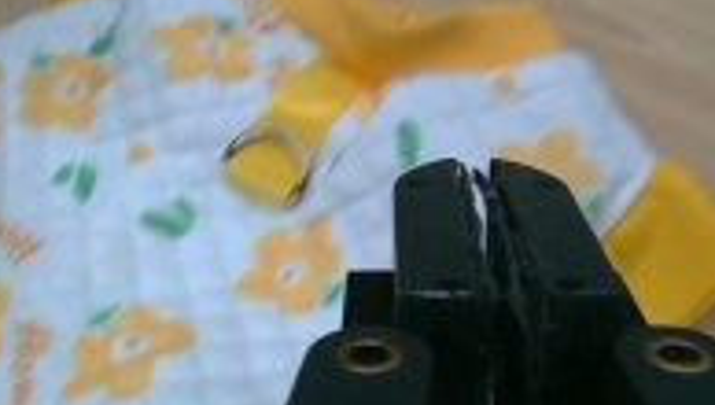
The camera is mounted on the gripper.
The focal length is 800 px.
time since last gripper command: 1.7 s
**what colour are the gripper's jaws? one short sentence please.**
the gripper's jaws are black.

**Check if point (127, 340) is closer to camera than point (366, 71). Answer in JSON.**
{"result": true}

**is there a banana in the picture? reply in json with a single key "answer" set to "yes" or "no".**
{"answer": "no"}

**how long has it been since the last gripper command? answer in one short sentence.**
it's been 1.7 s since the last gripper command.

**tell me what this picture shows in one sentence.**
a black gripper is held over a white quilted fabric item with a flower and leaf print, yellow straps and a metal ring, lying on a wood-look surface.

